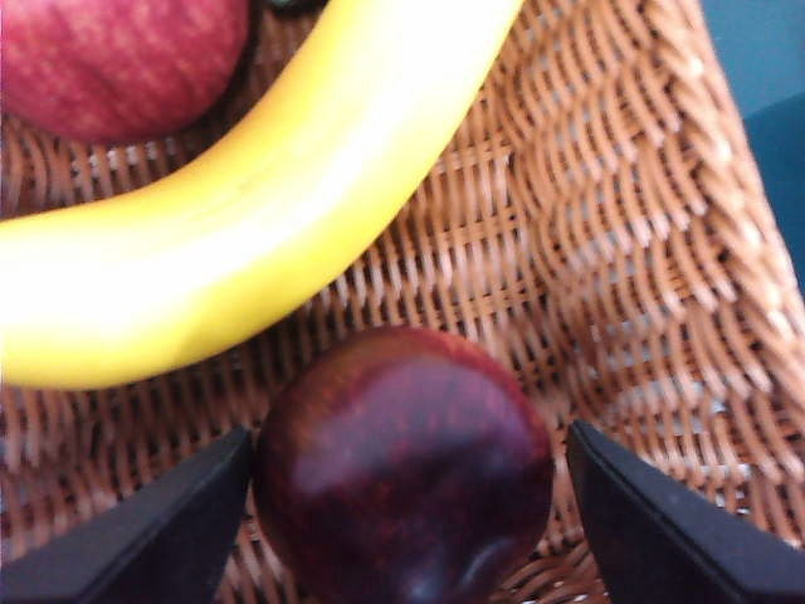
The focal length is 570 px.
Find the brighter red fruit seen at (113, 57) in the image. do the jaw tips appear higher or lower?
lower
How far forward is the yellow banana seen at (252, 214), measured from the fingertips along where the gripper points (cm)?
1.6 cm
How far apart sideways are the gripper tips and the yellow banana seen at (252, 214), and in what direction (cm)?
left 3.5 cm
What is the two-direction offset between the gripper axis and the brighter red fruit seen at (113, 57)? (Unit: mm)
left 60 mm and up 77 mm
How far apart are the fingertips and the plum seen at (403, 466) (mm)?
23 mm
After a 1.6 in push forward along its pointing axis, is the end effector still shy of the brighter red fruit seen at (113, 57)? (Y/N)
N
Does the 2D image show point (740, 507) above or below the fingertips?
below
